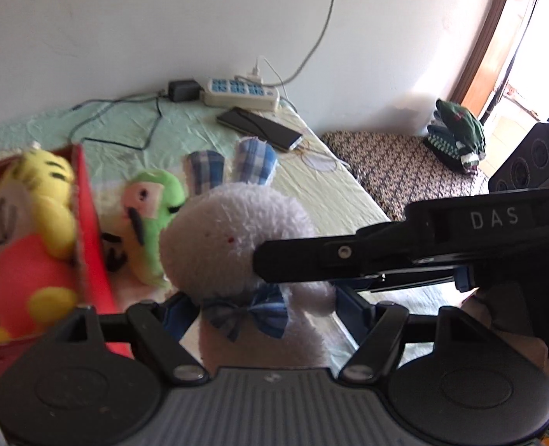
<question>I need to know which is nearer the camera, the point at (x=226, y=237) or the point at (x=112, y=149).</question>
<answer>The point at (x=226, y=237).</answer>
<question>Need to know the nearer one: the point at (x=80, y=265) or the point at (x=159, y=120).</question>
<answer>The point at (x=80, y=265).</answer>
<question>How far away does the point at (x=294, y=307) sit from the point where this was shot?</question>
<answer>About 12.1 cm.</answer>
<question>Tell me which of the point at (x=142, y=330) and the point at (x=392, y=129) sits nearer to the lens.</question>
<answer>The point at (x=142, y=330).</answer>
